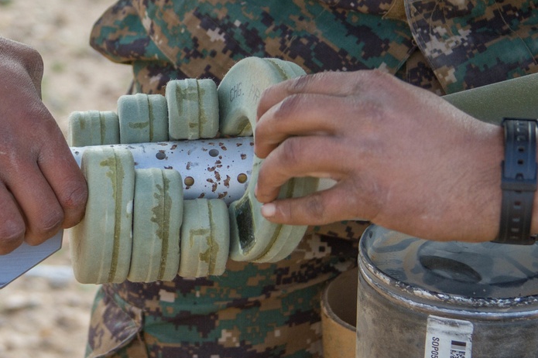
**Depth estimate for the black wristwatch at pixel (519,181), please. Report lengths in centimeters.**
77 cm

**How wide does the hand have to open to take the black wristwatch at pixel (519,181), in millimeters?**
18 mm

